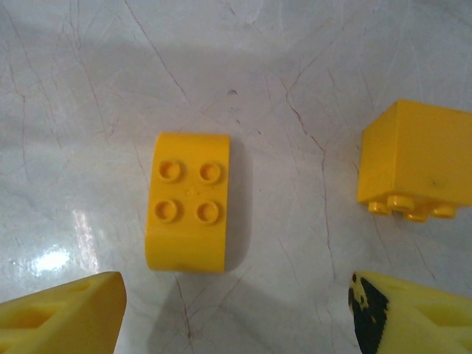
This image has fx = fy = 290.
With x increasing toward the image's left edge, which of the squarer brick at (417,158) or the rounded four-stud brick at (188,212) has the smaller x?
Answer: The squarer brick
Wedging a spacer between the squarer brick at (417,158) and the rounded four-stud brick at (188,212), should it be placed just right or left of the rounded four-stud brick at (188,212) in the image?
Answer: Right
